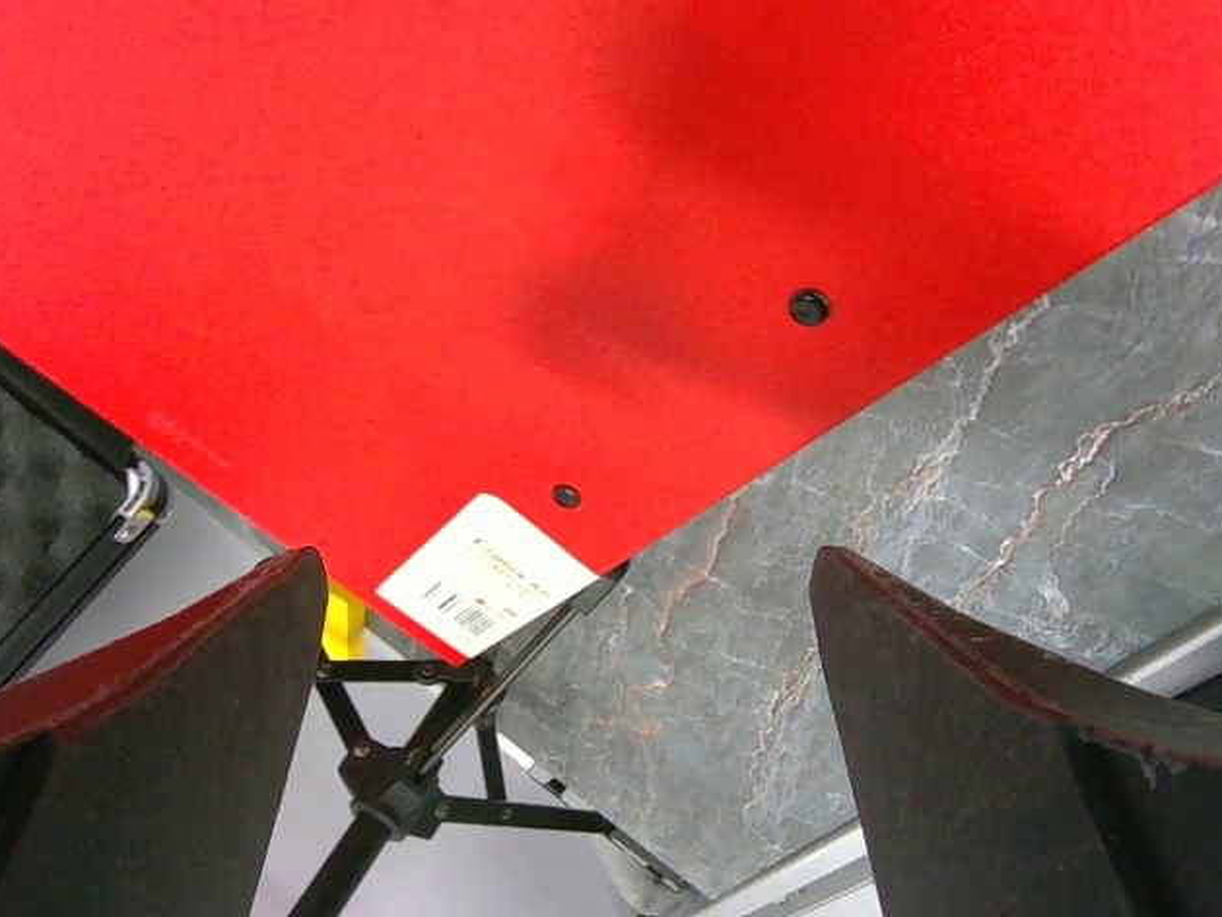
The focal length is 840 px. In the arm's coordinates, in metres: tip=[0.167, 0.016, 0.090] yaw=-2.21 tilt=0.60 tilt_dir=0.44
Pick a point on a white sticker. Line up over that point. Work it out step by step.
White sticker: pixel (486, 574)
Spot straight below the gripper: (698, 411)
Error right in the picture ≈ -0.062 m
Error up in the picture ≈ -0.076 m
Picture right, in the arm's axes = (cos(yaw), sin(yaw)) = (cos(-2.21), sin(-2.21)) = (-0.597, -0.803)
Picture up, in the arm's axes = (-sin(yaw), cos(yaw)) = (0.803, -0.597)
Move = error right × picture right + error up × picture up = -0.062 × (-0.597, -0.803) + (-0.076) × (0.803, -0.597) = (-0.024, 0.095) m
New position = tip + move = (0.167, 0.016) + (-0.024, 0.095) = (0.143, 0.111) m
Distance to move = √((-0.024)² + 0.095²) = 0.098 m
Lined up before the move (within 0.02 m)? 0.098 ≥ 0.02, so no
